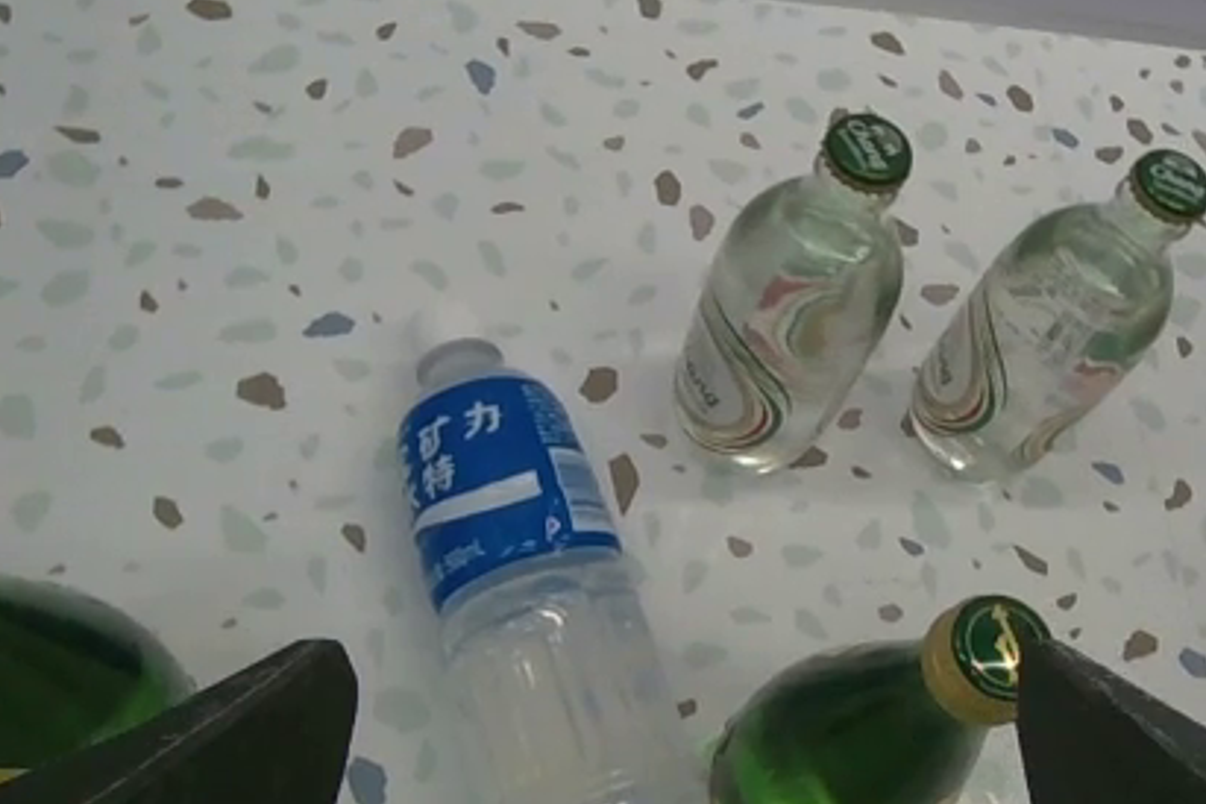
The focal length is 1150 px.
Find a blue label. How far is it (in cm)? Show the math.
Location: (500, 476)
Edge pixels: (411, 507), (582, 453)
Size in pixels = √((582 − 411)² + (507 − 453)²) = 179 px
True size ≈ 6.0 cm
Depth = focal length × true size / size in pixels = 1150 × 6.0 / 179 = 38.5 cm
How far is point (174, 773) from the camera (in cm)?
10.0
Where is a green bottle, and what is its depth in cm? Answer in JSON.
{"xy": [837, 770], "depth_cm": 30.3}
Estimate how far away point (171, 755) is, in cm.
10.1
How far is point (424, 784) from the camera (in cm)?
38.7
